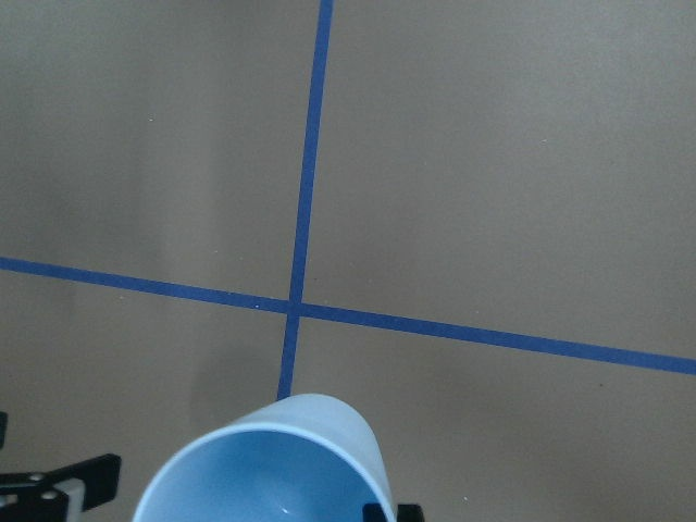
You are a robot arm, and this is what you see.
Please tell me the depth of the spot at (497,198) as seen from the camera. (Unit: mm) about 349 mm
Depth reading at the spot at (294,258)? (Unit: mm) about 373 mm
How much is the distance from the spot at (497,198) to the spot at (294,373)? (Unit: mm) about 193 mm
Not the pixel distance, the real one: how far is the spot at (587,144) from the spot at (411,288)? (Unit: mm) about 154 mm
